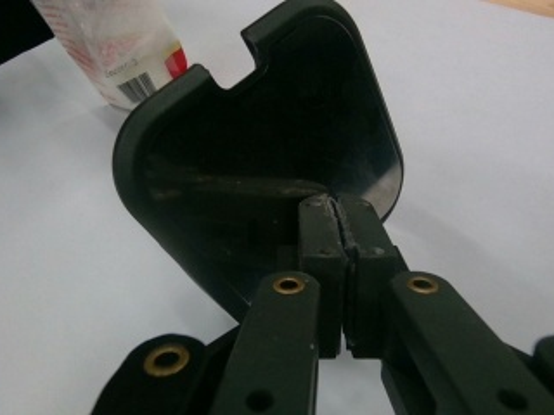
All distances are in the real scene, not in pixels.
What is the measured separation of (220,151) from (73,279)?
202mm

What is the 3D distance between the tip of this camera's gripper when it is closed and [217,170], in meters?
0.039

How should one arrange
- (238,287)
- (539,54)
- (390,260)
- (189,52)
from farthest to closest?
(189,52), (539,54), (238,287), (390,260)

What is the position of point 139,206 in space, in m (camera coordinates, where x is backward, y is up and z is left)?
(-0.103, 0.000, 0.037)

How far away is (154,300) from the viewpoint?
0.776 ft

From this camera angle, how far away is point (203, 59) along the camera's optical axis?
0.380 m

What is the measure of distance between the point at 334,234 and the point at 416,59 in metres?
0.274

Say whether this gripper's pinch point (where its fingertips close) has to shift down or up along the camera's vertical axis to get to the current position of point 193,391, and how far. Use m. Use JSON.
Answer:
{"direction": "down", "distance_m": 0.019}

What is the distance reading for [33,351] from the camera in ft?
0.780

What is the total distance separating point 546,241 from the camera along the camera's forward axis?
19.4 centimetres

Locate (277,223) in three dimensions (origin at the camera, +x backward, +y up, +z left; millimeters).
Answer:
(-129, -6, -1)

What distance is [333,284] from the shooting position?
0.079 metres

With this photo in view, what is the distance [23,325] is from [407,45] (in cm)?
35.9

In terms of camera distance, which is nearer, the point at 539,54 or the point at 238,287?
the point at 238,287

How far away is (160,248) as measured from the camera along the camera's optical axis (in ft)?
0.849

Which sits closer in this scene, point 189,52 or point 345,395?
point 345,395

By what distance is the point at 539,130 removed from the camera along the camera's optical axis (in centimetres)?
23.7

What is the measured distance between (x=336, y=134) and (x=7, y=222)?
0.295 m

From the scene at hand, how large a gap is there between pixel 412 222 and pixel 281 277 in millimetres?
169

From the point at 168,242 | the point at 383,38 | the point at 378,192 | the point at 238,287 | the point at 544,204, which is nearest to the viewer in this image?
the point at 168,242

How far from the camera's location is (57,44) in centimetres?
47.2

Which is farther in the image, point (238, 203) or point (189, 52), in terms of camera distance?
point (189, 52)

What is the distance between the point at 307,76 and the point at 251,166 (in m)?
0.033

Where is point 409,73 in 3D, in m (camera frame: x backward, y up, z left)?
(-0.299, 0.109, -0.108)

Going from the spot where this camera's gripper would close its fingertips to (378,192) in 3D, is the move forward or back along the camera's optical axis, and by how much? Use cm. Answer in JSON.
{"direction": "forward", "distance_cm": 5.3}

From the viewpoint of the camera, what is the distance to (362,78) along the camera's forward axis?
130mm

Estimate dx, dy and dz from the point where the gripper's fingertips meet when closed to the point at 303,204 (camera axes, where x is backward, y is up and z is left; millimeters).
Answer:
(-2, 7, 8)
